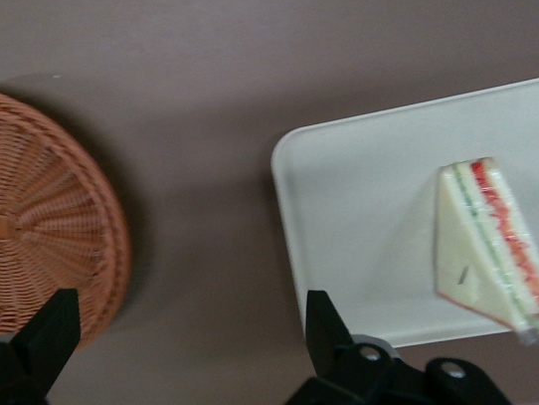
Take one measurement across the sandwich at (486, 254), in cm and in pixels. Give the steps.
Actual size: about 14.4 cm
Endpoints: (486, 158), (486, 316)
Size in the image = 316 - 158 = 158 px
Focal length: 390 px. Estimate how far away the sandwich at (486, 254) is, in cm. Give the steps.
Depth = focal length * actual size / size in the image = 390 * 14.4 / 158 = 35.5 cm
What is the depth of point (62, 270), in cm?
41.1
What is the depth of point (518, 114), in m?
0.354
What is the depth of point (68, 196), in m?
0.384
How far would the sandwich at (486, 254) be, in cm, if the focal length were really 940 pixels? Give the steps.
Depth = focal length * actual size / size in the image = 940 * 14.4 / 158 = 85.7 cm
